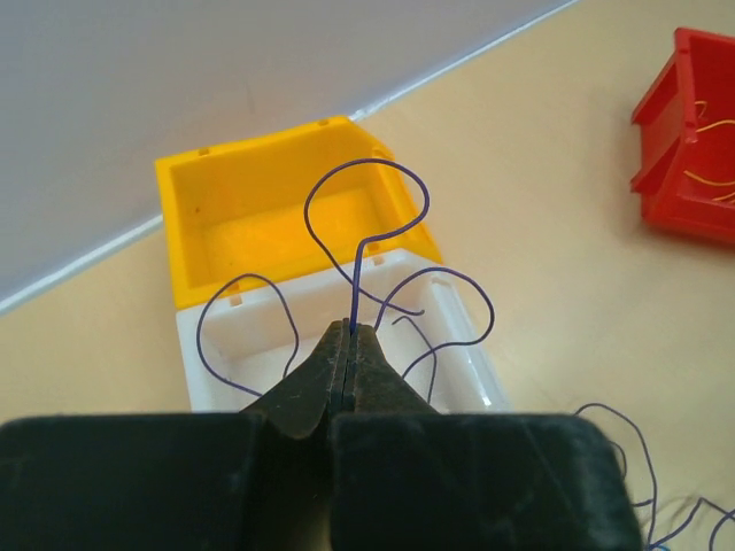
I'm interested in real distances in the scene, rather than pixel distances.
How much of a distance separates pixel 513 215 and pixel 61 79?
0.339 meters

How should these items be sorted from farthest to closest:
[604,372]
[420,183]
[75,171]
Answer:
[420,183], [604,372], [75,171]

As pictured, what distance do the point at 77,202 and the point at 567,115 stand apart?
0.445 meters

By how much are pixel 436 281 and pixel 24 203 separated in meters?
0.286

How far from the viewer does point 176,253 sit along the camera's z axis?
278 mm

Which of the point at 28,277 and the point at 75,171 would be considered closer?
the point at 75,171

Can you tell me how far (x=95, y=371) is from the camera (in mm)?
323

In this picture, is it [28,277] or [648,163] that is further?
[648,163]

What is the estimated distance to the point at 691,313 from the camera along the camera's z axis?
1.156 feet

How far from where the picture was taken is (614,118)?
44.8 cm

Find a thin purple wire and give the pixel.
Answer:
[365, 235]

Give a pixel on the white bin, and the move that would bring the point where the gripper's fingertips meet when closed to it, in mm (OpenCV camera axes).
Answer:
(210,383), offset (-85, 42, 105)

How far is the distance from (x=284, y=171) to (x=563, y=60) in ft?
1.139

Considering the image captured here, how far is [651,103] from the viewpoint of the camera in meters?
0.417

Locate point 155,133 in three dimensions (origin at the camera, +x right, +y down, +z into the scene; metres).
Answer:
(-0.157, -0.108, 0.325)

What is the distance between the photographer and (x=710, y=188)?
15.89 inches

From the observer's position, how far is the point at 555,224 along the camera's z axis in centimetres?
38.9

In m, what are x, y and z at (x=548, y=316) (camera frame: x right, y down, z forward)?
(0.139, 0.027, 0.350)

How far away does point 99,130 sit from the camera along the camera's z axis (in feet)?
0.974
